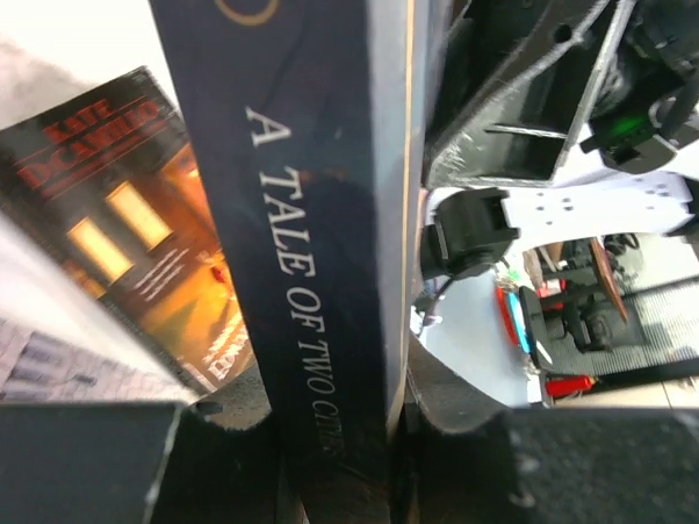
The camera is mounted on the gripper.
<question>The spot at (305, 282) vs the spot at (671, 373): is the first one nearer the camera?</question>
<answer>yes</answer>
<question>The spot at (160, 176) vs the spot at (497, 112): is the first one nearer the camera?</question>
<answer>no</answer>
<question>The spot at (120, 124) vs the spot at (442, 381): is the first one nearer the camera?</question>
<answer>no</answer>
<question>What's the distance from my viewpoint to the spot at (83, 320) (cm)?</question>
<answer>The spot at (83, 320) has a depth from the camera of 25.2 cm.</answer>
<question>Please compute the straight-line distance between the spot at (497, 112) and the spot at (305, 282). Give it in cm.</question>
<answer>A straight line from the spot at (497, 112) to the spot at (305, 282) would be 14.7 cm long.</answer>
